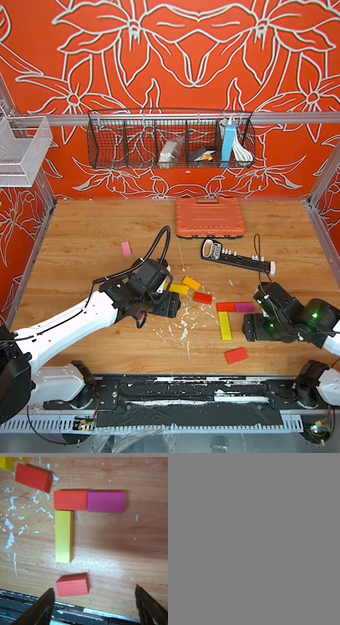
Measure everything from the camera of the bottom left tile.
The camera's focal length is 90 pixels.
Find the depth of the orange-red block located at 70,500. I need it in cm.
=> 15.8 centimetres
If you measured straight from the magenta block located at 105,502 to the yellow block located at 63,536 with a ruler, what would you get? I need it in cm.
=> 9.1 centimetres
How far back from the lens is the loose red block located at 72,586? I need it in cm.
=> 17.9 centimetres
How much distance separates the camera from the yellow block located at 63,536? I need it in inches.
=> 6.6 inches
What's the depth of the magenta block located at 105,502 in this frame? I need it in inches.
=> 5.9 inches
